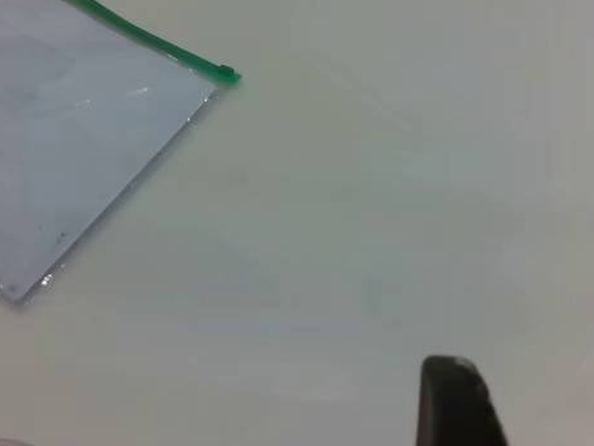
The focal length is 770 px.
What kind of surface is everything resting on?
It's a plain, smooth, off-white surface, probably a tabletop.
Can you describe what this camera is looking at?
The view is mostly an empty, pale surface. A clear plastic pouch with a green zip slider lies in the upper left, with something white or light grey showing through it. A blurry dark shape, probably part of the gripper, pokes in at the bottom right.
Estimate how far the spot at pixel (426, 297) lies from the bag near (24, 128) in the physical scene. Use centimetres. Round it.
31
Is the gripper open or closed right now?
I can't tell for sure, because only one dark finger-like part is clearly in view.
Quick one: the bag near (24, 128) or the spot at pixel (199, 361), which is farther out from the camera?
bag near (24, 128)
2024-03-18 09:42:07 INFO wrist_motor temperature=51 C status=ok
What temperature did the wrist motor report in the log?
The log gives the wrist motor temperature as 51 C.
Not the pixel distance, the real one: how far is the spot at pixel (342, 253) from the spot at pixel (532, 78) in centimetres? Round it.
22
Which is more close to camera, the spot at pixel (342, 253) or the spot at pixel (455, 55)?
spot at pixel (342, 253)
